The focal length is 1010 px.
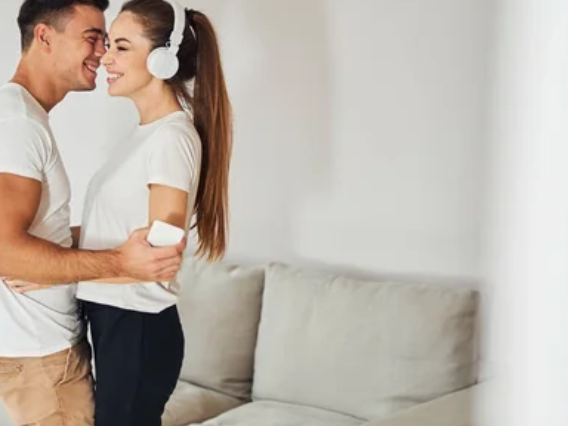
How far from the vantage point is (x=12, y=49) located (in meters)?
3.89

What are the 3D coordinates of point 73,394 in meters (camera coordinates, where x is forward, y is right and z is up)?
(1.76, -0.37, -0.32)

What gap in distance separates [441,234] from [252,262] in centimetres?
71

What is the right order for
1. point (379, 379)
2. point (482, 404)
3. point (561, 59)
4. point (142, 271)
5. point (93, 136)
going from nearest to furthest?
point (561, 59) < point (482, 404) < point (142, 271) < point (379, 379) < point (93, 136)

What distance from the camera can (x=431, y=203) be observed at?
294 centimetres

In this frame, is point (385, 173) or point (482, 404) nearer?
point (482, 404)

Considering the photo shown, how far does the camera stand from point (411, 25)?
2940 mm

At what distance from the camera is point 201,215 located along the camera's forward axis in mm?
1940

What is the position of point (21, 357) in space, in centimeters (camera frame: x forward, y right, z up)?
(169, -44, -24)

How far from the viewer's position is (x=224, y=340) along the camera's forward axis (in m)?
2.97

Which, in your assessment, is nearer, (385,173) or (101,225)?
(101,225)

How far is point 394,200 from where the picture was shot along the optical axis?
3010 mm

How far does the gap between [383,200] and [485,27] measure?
23.4 inches

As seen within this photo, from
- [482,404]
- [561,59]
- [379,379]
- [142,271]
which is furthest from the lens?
[379,379]

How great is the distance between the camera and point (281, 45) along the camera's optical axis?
127 inches

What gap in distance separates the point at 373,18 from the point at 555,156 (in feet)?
8.79

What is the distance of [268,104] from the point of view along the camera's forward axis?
3.27 metres

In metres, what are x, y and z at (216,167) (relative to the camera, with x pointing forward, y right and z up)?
(1.92, -0.13, 0.09)

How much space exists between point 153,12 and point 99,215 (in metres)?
0.38

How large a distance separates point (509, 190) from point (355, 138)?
2678mm

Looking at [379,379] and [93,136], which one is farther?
[93,136]

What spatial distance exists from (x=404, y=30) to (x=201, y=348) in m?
1.11

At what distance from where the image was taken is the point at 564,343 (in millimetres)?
403
